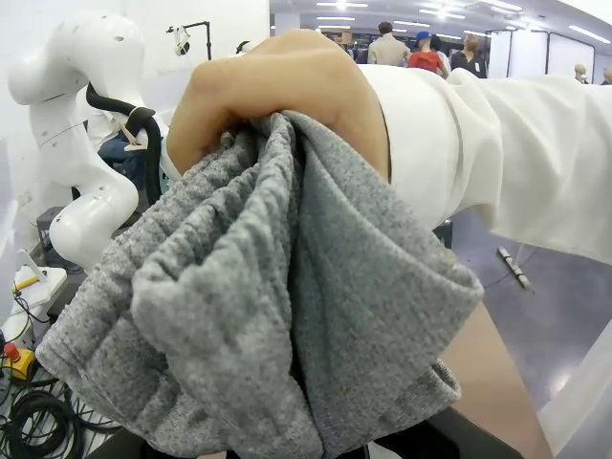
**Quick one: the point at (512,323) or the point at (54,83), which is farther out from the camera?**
the point at (512,323)

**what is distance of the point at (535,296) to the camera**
~6.4ft

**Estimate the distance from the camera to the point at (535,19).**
~12.2ft

